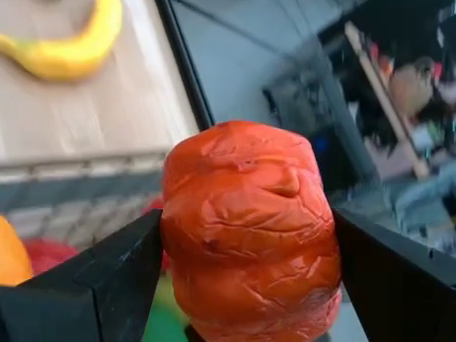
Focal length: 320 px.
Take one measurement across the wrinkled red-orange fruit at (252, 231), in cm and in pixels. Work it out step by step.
Actual size ≈ 5.0 cm
Edges: (161, 231), (335, 231)
Size in pixels = 335 - 161 = 174 px
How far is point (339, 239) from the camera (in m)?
0.10
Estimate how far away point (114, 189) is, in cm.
31.9
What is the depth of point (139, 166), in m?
0.35
